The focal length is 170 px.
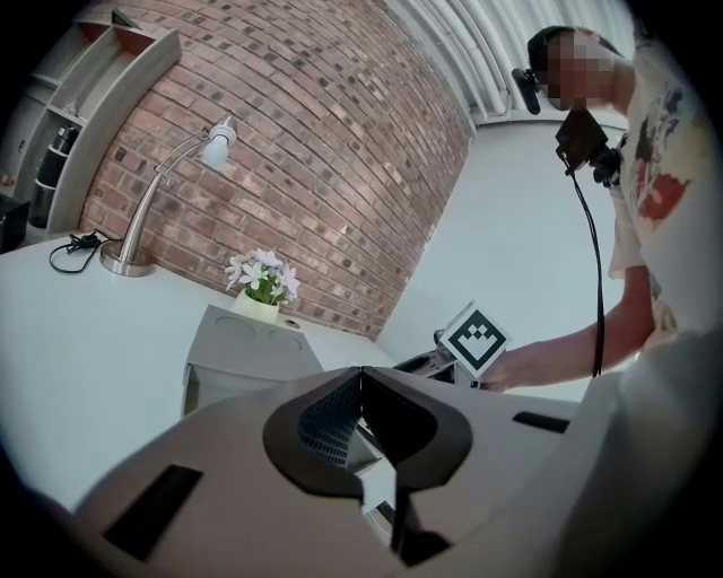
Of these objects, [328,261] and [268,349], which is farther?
[328,261]

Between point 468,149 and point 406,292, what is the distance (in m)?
1.257

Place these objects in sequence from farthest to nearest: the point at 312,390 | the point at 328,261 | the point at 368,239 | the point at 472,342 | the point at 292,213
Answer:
the point at 368,239 → the point at 328,261 → the point at 292,213 → the point at 472,342 → the point at 312,390

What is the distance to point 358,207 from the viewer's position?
2.154 ft

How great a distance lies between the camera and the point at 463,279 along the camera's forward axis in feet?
2.650

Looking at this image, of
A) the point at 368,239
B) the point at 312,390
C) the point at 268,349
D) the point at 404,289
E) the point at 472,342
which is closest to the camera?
the point at 312,390

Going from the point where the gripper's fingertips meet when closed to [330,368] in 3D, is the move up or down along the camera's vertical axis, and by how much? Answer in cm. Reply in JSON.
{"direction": "down", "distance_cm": 17.5}

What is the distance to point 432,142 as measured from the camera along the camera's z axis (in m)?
0.765

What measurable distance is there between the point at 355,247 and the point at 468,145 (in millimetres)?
1317

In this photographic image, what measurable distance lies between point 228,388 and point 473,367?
0.331m

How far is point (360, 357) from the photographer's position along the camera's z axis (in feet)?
2.038

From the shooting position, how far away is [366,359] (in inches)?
24.71

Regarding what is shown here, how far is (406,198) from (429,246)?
0.347 metres

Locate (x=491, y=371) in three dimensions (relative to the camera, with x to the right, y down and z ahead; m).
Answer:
(0.167, 0.110, 0.170)

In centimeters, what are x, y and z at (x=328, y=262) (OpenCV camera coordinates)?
(-12.4, -8.9, 66.0)

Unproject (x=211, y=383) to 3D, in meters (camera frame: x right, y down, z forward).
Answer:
(-0.209, 0.139, 0.176)

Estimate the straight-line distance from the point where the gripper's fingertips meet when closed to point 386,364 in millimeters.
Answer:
648

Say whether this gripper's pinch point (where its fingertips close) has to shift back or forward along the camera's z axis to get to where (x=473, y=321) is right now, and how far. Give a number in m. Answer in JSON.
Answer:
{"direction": "forward", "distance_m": 0.065}

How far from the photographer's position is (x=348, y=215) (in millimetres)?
644

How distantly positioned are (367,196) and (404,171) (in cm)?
27.4

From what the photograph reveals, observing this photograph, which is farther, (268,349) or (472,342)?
(268,349)

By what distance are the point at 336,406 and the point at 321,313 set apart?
660 mm

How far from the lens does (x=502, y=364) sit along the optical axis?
168 millimetres

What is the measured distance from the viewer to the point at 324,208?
58.1 cm

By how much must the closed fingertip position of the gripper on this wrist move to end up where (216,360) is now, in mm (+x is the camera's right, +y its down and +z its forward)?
(-208, 53, 75)

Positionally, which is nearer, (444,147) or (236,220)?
(236,220)

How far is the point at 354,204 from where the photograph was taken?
643 mm
